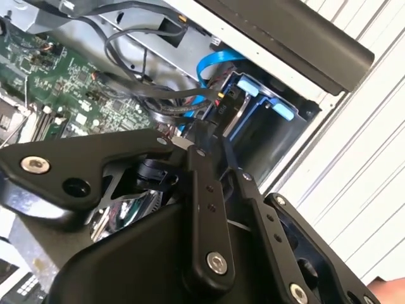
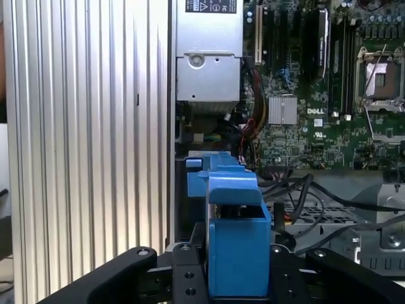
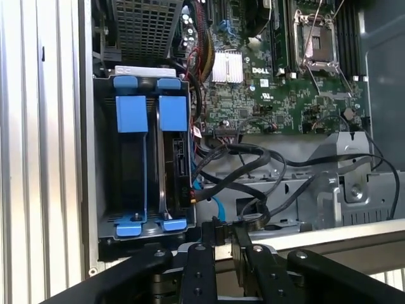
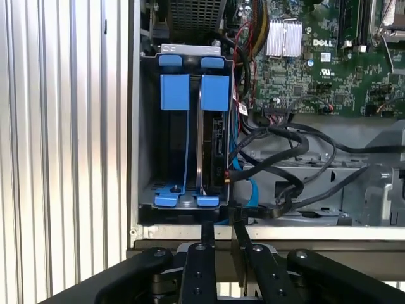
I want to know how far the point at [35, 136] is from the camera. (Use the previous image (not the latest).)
about 29.6 cm
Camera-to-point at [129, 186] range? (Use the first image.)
about 10.2 cm
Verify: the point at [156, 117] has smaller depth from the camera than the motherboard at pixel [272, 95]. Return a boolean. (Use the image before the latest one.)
true
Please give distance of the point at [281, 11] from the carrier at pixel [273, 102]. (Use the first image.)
about 6.1 cm
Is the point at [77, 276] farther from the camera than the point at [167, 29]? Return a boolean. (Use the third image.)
true
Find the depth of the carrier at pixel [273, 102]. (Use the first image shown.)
about 19.2 cm
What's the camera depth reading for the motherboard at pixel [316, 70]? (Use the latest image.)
about 32.5 cm
